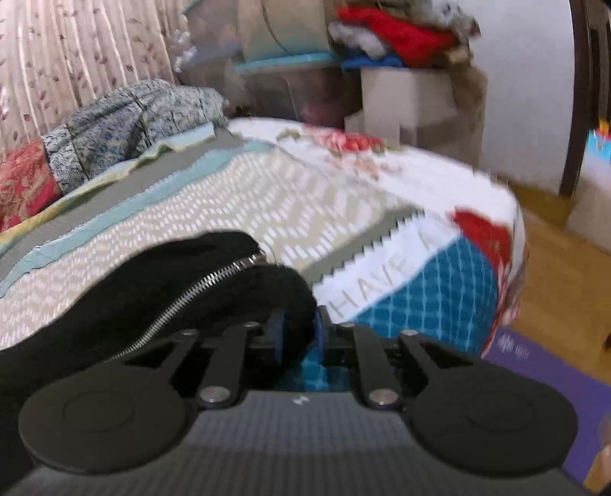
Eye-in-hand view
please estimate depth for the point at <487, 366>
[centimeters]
The point at <487, 366> sits about 6.0 cm away.
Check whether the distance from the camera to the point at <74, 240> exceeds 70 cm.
No
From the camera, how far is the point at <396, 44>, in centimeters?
About 36.3 cm from the camera.
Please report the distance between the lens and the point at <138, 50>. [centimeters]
I'd estimate 88.2 cm.
